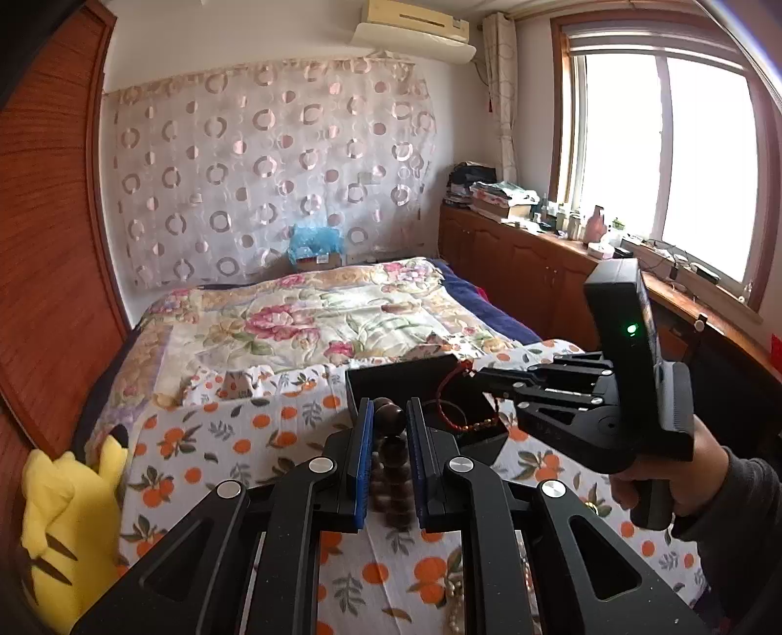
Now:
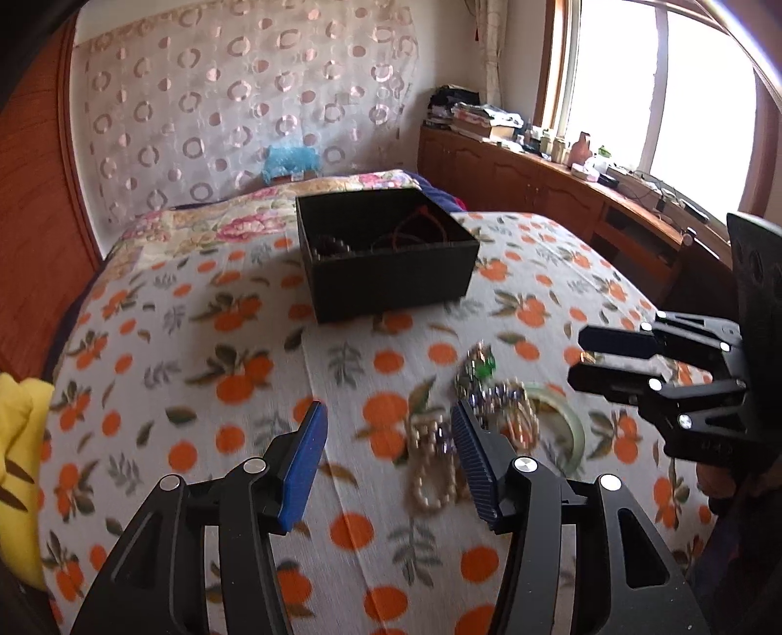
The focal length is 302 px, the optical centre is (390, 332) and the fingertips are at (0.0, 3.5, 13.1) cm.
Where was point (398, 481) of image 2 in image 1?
[439, 617]
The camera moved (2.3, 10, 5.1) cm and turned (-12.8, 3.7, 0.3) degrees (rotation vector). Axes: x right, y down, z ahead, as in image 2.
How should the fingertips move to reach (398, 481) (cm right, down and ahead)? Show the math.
In image 1: (439, 617)
Lens distortion: too large to triangulate
Estimated depth ~ 14.4 cm
Right of the camera ~ 0.4 cm
Down from the camera ~ 7.8 cm
From the fingertips = (right, down, depth) - fingertips = (0.4, 7.8, 14.4) - (0.0, 3.5, 13.1) = (0.4, 4.3, 1.3) cm
Between the fingers? no
